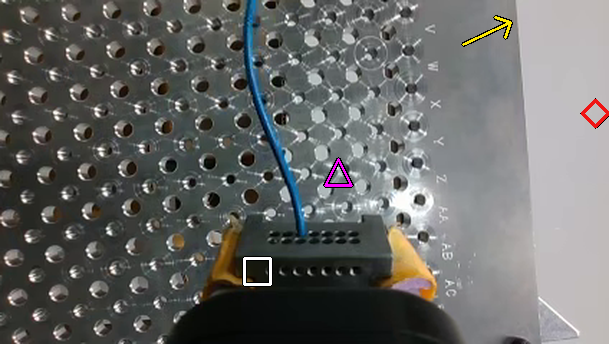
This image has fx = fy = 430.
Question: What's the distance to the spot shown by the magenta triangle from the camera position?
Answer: approximately 22.9 cm

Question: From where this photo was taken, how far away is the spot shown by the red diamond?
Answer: approximately 24.4 cm

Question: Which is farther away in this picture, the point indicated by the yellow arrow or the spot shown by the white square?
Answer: the point indicated by the yellow arrow

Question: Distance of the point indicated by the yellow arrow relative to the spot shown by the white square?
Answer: approximately 20.5 cm

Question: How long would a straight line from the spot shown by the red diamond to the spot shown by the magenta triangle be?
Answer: approximately 15.0 cm

